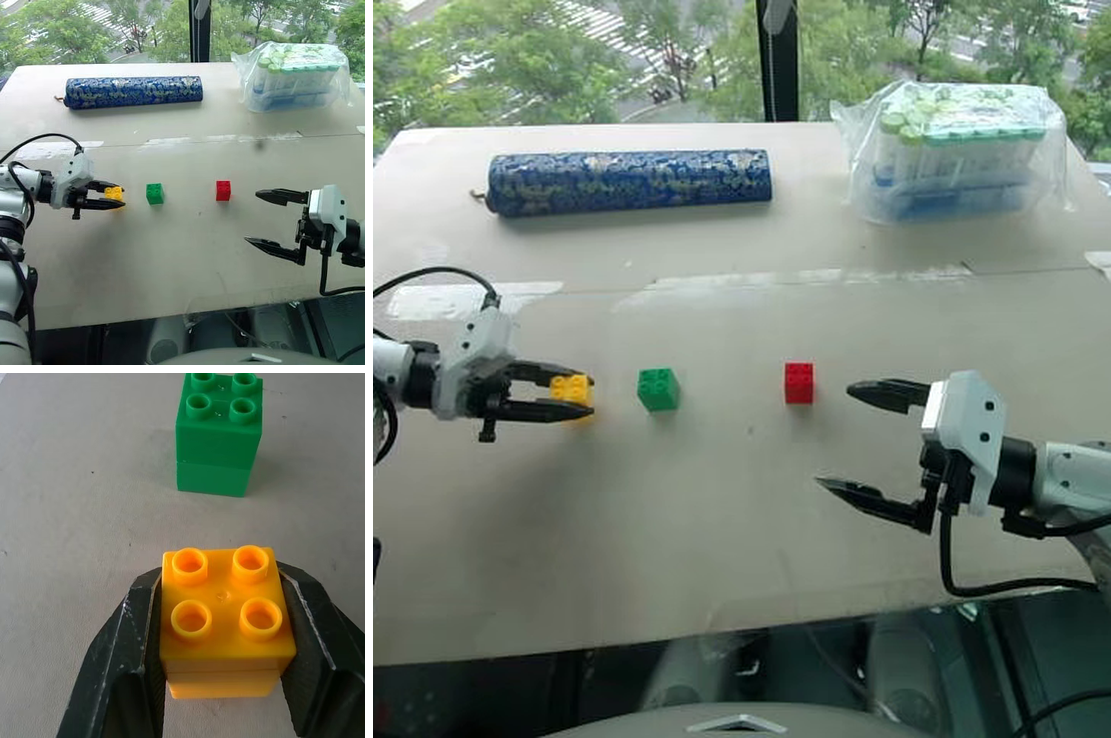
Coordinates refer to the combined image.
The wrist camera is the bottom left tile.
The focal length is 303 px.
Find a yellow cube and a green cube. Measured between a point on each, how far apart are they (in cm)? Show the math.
Yellow cube: at (223, 618), depth ≈ 7.7 cm
Green cube: at (220, 434), depth ≈ 10.8 cm
Difference across the image ≈ 6.0 cm
Depth difference = 10.8 − 7.7 = 3.1 cm
Distance = √(difference across the image² + depth difference²) = √(6.0² + 3.1²) = 6.8 cm
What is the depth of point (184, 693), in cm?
8.1
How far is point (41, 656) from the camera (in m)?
0.101
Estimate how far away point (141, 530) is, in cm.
12.3
